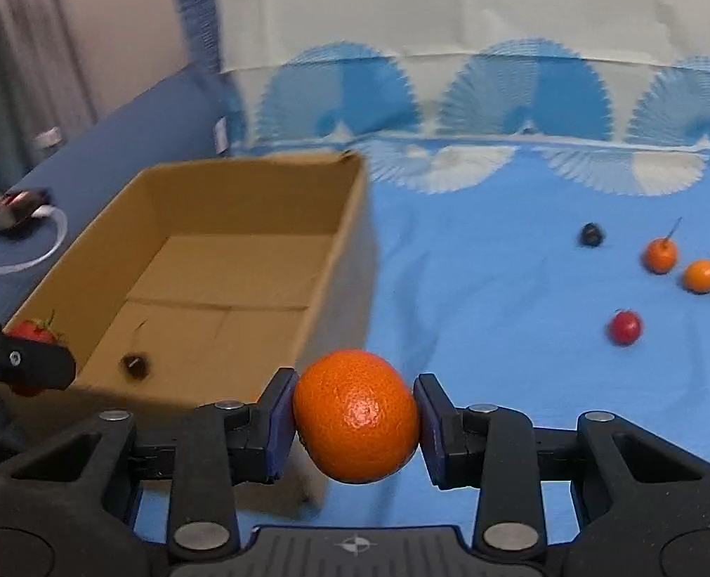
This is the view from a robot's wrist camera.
> Tell me the distance from the viewpoint to point column 682, row 324. A rough figure will do.
about 17 inches
> Tell me the distance from the camera to the blue bedsheet located at column 503, row 338. A rough figure will do.
about 19 inches
> Is the distance from the camera to point column 546, row 272 smaller than the distance from the camera to the round orange mandarin located at column 355, row 416?
no
> How far is it from point column 152, row 202 over to point column 348, row 297? A rough figure will do.
about 12 inches
> Estimate depth: point column 11, row 426. A rough figure will do.
about 16 inches
